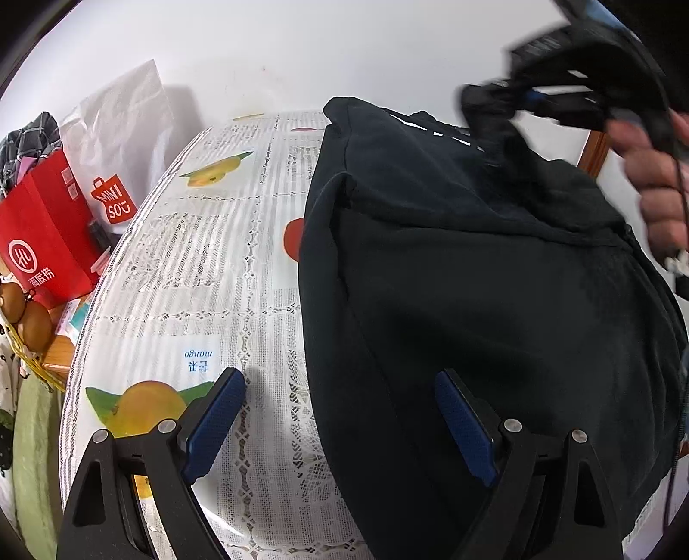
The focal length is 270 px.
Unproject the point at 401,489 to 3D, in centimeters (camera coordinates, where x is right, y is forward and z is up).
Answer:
(2.4, 8.1, -7.5)

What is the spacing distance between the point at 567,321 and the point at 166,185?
38.2 centimetres

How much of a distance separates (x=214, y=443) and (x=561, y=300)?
22.9cm

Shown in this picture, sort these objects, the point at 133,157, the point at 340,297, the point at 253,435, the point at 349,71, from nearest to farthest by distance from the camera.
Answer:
the point at 253,435 < the point at 340,297 < the point at 133,157 < the point at 349,71

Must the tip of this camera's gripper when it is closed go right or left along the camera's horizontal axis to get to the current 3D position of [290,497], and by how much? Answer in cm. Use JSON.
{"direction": "left", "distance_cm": 1.9}

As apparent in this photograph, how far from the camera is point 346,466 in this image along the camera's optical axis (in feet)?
0.286

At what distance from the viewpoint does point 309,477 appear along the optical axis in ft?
0.286

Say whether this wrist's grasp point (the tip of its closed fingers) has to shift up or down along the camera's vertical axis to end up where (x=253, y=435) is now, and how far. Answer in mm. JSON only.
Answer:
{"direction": "down", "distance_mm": 24}

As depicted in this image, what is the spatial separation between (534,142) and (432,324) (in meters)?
0.571

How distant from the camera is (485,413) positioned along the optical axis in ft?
0.239

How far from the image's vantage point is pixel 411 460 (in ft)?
0.289

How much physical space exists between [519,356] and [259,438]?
0.137 m

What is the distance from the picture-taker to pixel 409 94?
1.211 feet

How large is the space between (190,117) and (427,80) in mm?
436

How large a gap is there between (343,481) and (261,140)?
346 millimetres

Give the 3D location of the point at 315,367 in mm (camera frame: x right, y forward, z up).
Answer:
(-11, 110, -30)

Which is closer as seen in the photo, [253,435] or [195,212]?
[253,435]

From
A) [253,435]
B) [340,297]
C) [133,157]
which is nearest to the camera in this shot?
[253,435]

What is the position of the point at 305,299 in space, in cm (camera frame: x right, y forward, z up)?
(-1.7, 12.8, -0.1)

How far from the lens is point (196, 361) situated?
4.49 inches

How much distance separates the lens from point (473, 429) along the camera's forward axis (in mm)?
70

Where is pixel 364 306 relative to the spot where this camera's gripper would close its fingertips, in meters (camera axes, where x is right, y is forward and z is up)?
(0.012, 0.001, 0.030)

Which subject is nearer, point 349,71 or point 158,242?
point 158,242

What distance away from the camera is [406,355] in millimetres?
118

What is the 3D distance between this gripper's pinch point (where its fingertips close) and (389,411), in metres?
0.038

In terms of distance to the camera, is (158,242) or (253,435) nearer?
(253,435)

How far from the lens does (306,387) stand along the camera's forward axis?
112 millimetres
